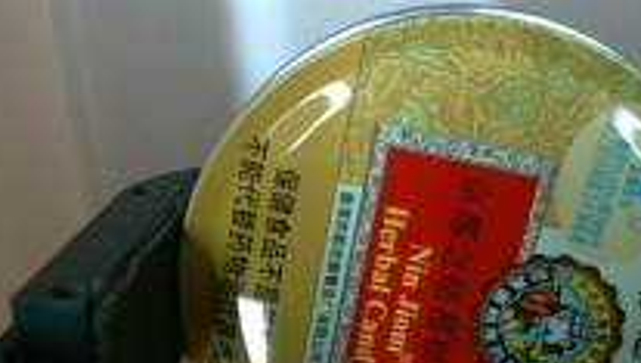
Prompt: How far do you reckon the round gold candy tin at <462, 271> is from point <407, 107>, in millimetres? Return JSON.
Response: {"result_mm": 18}

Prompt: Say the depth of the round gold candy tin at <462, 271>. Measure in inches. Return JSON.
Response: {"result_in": 2.7}

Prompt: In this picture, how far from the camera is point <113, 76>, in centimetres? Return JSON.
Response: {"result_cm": 15.0}

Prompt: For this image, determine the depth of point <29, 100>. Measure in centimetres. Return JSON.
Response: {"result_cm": 15.4}

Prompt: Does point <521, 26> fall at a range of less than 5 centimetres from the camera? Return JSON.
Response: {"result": false}

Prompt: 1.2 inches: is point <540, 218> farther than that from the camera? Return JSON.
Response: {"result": true}

